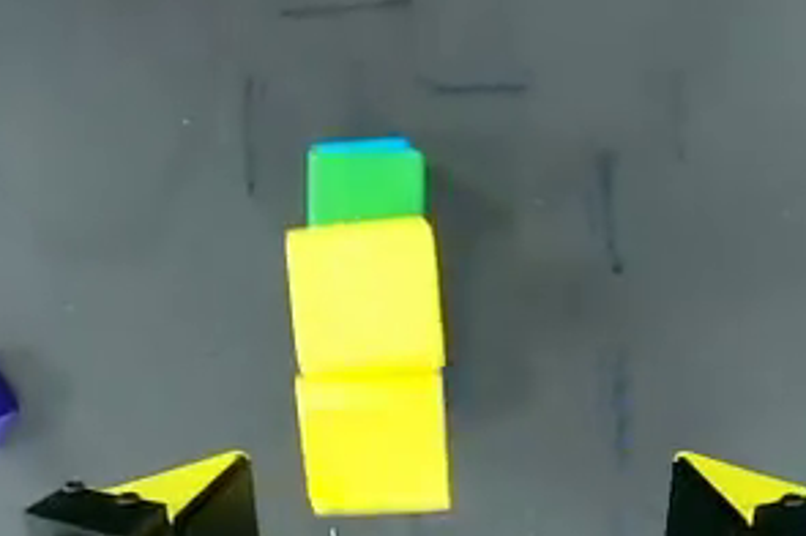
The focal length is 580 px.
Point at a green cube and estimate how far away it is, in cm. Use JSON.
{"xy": [359, 181], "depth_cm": 14.2}
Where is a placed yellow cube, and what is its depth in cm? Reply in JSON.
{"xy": [364, 280], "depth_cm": 11.2}
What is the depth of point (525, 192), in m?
0.205
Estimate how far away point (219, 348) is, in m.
0.194
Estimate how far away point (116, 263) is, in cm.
19.0
